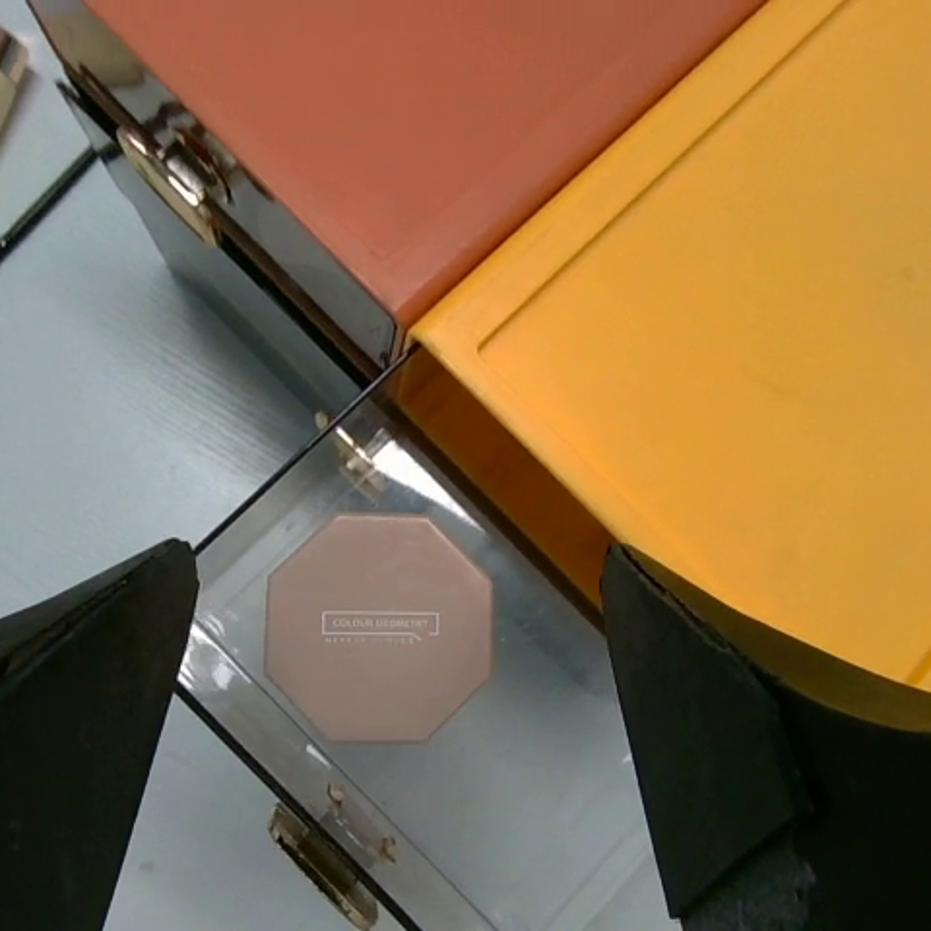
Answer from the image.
* **estimated width of the pink octagonal compact at (381, 625) (cm):** 6.3
